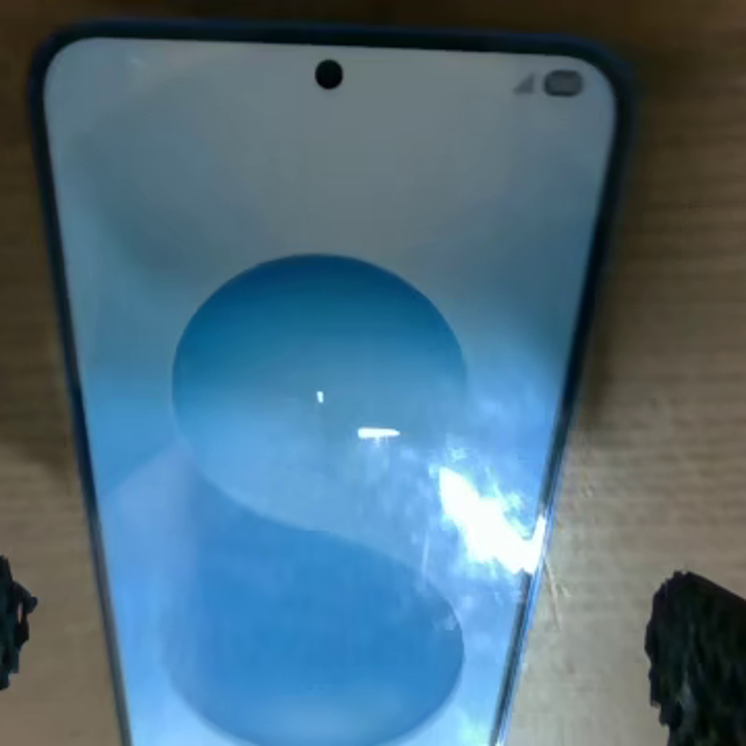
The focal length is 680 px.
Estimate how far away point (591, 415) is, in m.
0.110
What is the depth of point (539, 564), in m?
0.122
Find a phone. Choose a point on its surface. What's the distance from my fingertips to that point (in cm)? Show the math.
Where the fingertips would meet: at (327, 612), depth ≈ 9.5 cm
Phone: at (332, 187), depth ≈ 8.9 cm
Ahead = object depth - fingertip depth = 8.9 - 9.5 = -0.6 cm
Right of the fingertips ≈ 0.1 cm
Down from the fingertips ≈ -5.8 cm
Straight-line distance = sqrt(ahead^2 + right^2 + down^2) = sqrt((-0.6)^2 + 0.1^2 + (-5.8)^2) = 5.8 cm
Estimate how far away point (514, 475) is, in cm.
10.6
